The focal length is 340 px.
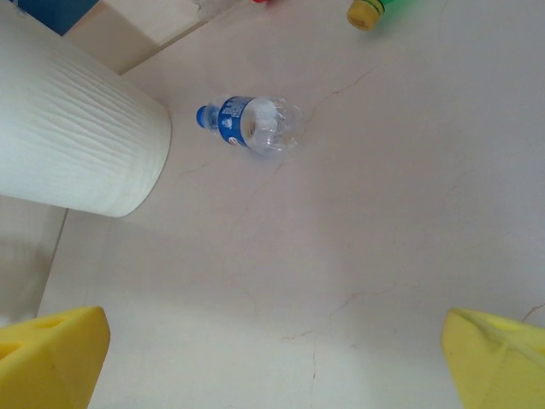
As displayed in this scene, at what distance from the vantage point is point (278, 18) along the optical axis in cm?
45.9

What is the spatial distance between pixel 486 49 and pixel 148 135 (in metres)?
0.430

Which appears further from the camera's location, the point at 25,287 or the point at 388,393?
the point at 25,287

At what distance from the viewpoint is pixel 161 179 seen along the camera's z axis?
1.739 feet

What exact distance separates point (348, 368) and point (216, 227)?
0.221m

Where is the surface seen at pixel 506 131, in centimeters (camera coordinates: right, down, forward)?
(17.2, -5.4, 24.5)

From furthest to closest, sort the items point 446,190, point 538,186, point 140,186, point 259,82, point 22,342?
point 140,186
point 259,82
point 446,190
point 538,186
point 22,342

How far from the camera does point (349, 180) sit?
316 mm

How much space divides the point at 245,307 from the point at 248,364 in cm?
5.4

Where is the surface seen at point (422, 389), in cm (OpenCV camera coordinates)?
(10.4, 12.8, 23.1)

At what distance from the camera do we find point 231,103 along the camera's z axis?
37.0 centimetres

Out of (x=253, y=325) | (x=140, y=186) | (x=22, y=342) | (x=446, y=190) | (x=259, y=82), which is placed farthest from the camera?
(x=140, y=186)

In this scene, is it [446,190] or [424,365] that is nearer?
[424,365]

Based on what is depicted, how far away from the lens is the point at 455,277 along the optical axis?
0.782ft

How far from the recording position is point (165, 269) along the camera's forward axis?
1.489 ft

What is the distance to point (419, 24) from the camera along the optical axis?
318 mm

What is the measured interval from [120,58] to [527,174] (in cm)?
78.8

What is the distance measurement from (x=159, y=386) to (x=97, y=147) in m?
0.314

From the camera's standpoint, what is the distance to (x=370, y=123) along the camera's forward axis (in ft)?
1.051

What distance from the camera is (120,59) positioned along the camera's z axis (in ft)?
2.443

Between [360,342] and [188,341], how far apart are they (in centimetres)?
21.1

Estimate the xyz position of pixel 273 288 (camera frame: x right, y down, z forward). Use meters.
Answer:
(0.001, 0.084, 0.335)
